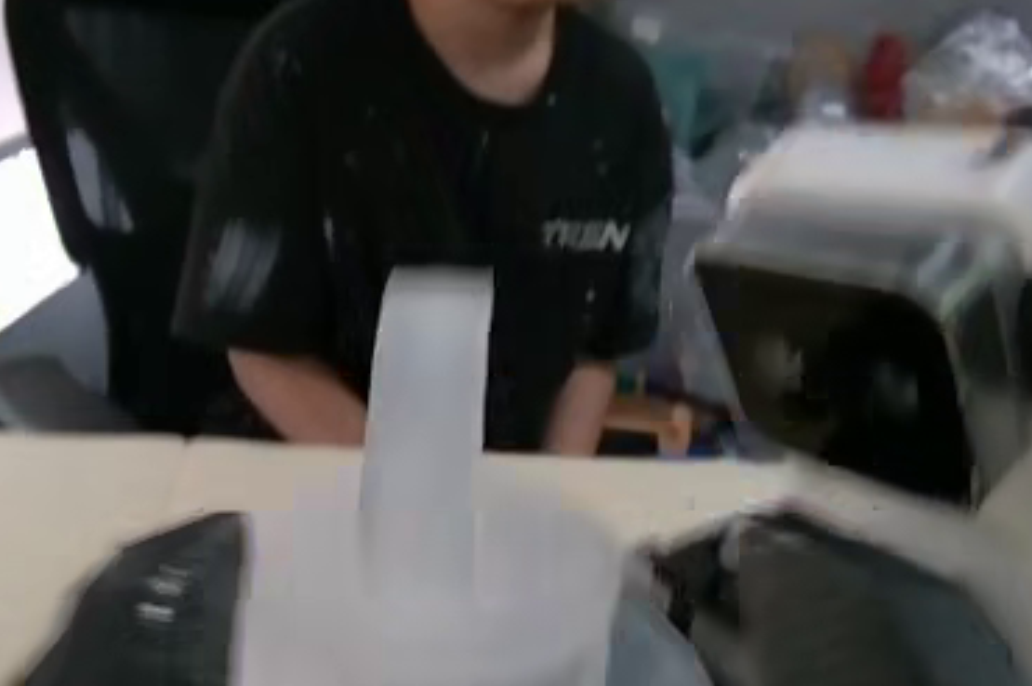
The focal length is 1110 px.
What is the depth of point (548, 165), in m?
0.912
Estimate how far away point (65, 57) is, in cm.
111.3
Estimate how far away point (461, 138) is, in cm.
88.6
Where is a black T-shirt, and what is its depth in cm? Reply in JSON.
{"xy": [436, 188], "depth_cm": 88.9}
